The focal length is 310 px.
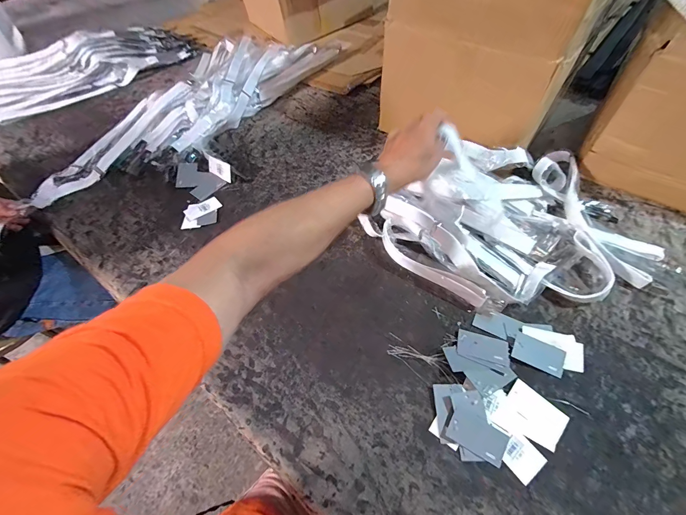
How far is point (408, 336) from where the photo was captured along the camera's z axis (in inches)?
18.72

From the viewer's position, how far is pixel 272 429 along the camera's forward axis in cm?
41.8

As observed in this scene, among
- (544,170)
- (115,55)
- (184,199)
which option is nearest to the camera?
(544,170)

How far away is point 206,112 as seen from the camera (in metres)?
0.785

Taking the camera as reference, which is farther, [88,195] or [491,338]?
[88,195]

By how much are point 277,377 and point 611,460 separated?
442mm

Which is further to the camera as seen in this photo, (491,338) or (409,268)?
(409,268)

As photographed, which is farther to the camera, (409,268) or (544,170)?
(544,170)

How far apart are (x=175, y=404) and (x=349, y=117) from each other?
32.17 inches

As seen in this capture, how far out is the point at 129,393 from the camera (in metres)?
0.185

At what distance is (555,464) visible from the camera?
378mm

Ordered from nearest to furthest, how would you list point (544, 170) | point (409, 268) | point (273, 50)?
1. point (409, 268)
2. point (544, 170)
3. point (273, 50)

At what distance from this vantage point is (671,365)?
438 mm

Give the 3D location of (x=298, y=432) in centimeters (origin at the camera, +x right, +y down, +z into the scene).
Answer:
(-6.0, 23.6, 41.4)

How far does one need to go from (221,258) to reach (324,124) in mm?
653

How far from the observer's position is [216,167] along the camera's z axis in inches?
27.78

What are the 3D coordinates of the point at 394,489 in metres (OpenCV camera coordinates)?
(0.063, 0.284, 0.376)

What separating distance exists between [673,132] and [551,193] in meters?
0.197

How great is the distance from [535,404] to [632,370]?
0.518 ft

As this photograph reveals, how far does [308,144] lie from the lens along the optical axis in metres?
0.774

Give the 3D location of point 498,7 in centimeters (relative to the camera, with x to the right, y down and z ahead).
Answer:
(28.5, -45.9, 56.3)

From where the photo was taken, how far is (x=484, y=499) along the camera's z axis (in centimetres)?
36.6

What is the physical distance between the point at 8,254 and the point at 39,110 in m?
0.589
